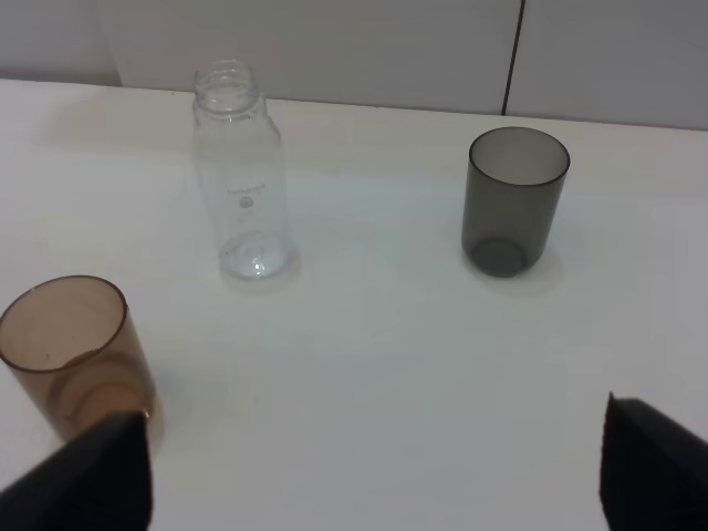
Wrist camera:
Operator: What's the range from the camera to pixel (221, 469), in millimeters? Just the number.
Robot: 417
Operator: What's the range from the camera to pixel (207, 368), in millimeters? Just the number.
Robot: 469
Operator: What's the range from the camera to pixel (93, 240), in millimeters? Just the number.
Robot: 555
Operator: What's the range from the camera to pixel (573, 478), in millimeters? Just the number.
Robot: 414
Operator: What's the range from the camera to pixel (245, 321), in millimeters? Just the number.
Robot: 498
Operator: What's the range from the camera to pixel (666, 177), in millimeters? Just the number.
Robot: 621
